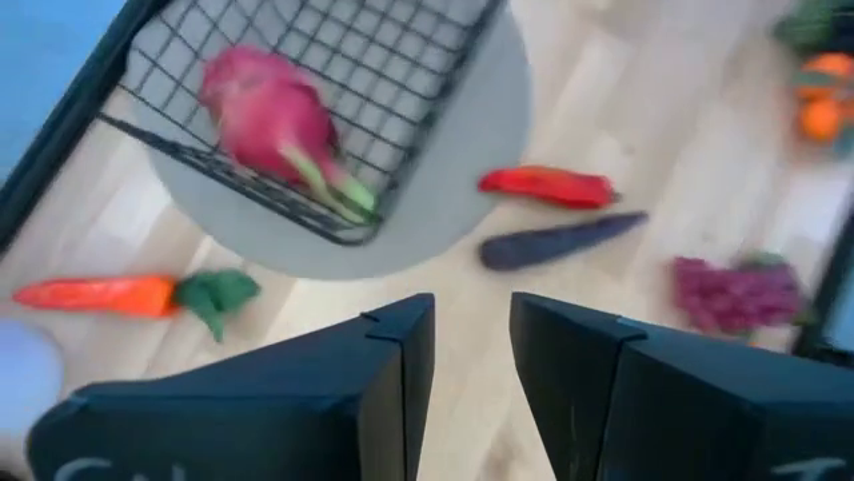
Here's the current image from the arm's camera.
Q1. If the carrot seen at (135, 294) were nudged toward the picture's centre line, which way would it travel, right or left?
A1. Right

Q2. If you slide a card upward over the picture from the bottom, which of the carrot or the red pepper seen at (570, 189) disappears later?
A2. The red pepper

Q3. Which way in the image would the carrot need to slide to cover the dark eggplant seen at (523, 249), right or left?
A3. Right

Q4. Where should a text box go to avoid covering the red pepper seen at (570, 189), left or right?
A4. Left

